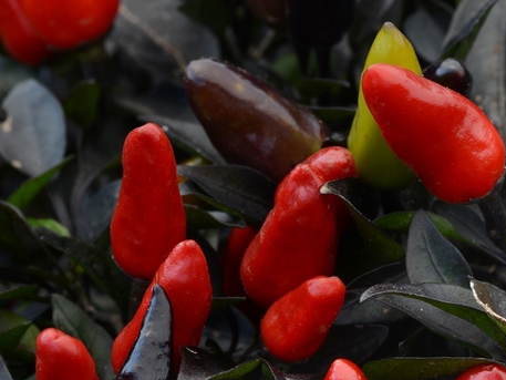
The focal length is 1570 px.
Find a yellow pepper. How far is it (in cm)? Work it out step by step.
Pixel: (367, 125)
Endpoints: (374, 187), (390, 23)
Size in pixels = sqrt((390 - 374)^2 + (187 - 23)^2) = 165 px
Physical size: about 3.4 cm
Distance = focal length * physical size / size in pixels = 1570 * 3.4 / 165 = 32.4 cm
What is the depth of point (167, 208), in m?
0.321
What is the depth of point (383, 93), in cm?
30.2
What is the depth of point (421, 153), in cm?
31.3
